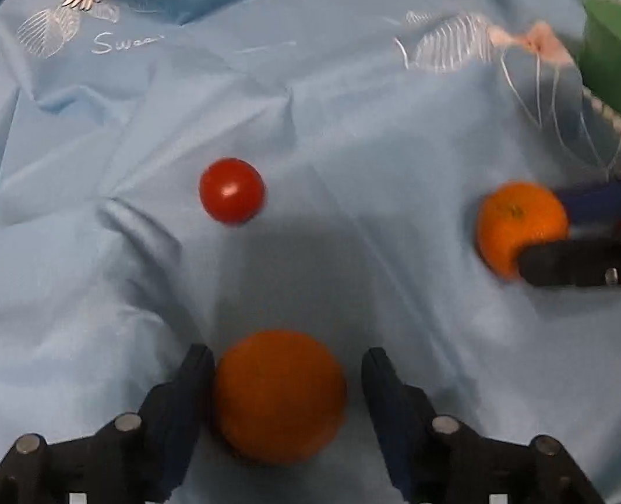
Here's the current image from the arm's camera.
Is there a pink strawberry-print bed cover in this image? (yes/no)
No.

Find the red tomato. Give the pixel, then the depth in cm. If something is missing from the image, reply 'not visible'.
column 231, row 190, 15.8 cm

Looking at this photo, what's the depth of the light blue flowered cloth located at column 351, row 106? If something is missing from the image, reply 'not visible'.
19.0 cm.

